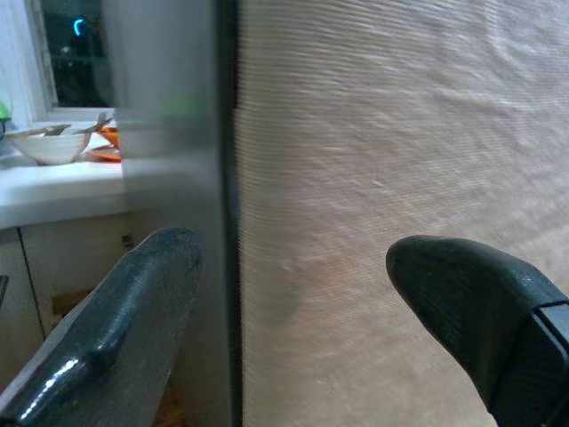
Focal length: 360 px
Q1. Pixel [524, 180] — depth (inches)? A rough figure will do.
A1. 8 in

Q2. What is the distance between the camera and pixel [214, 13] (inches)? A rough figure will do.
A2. 5 in

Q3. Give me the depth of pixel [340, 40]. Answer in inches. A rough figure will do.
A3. 5 in

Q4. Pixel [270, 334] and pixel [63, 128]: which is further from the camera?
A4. pixel [63, 128]

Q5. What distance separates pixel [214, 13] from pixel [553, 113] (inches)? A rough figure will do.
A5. 7 in

